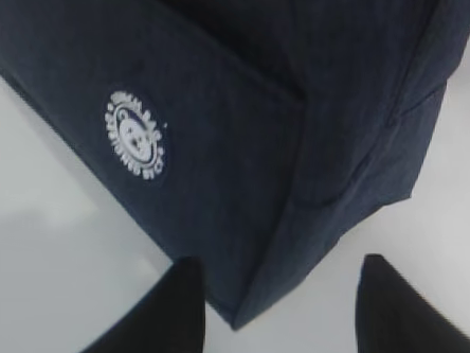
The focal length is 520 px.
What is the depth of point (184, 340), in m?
0.096
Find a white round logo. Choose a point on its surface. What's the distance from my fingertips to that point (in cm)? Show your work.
Where the fingertips would meet: pixel (283, 308), depth: about 12.0 cm
White round logo: pixel (134, 138), depth: about 17.7 cm
Ahead = object depth - fingertip depth = 17.7 - 12.0 = 5.7 cm
Right of the fingertips: about -4.9 cm
Down from the fingertips: about -4.1 cm
Distance = sqrt(ahead^2 + right^2 + down^2) = sqrt(5.7^2 + (-4.9)^2 + (-4.1)^2) = 8.6 cm
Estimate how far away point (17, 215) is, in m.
0.240
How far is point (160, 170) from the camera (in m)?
0.176
